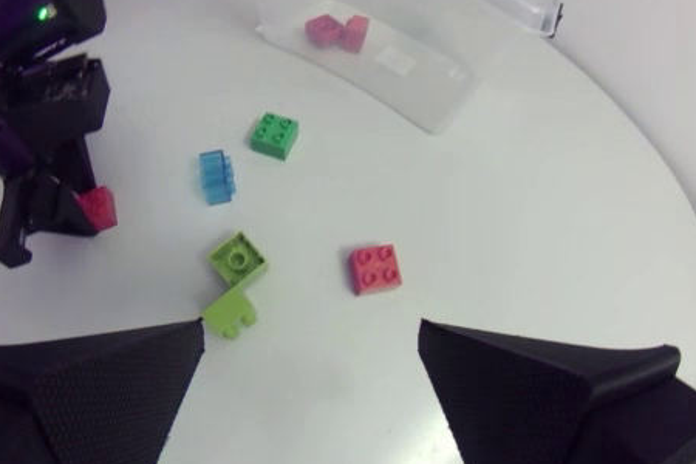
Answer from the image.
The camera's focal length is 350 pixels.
Reading the photo as a north-up map, which of the red duplo brick near x=376, y=272 or the green brick near x=276, y=132 would you reach first when walking in from its southern edge?

the red duplo brick

After a quarter turn clockwise of the image, which of the red duplo brick near x=376, y=272 or the green brick near x=276, y=132 lies closer to the right edge?

the green brick

